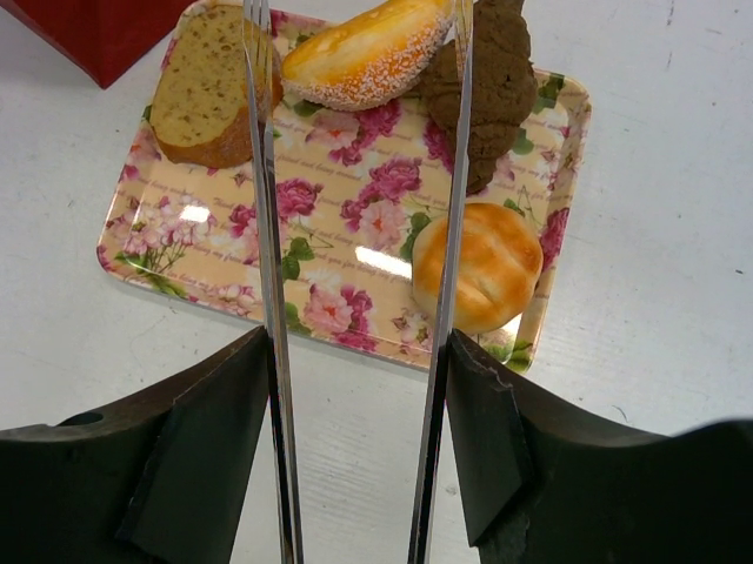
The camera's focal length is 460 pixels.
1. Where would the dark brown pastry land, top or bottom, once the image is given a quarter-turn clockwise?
Bottom
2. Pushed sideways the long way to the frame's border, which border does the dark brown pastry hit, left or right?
Left
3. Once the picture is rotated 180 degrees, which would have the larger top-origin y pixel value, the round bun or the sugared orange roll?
The sugared orange roll
